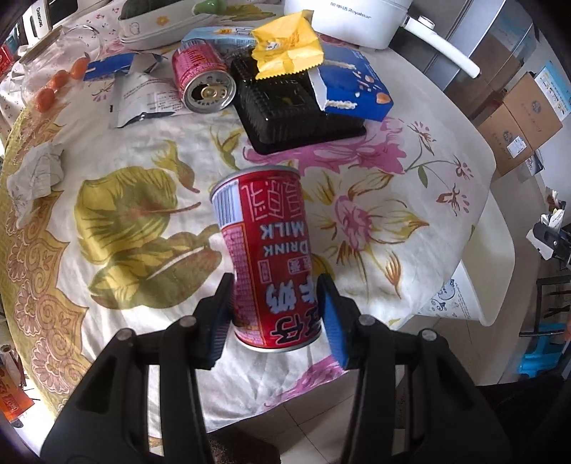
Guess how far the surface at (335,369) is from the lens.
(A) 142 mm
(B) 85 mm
A
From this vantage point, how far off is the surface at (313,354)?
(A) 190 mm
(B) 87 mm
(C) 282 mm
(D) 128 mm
D
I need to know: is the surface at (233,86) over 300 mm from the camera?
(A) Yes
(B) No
B
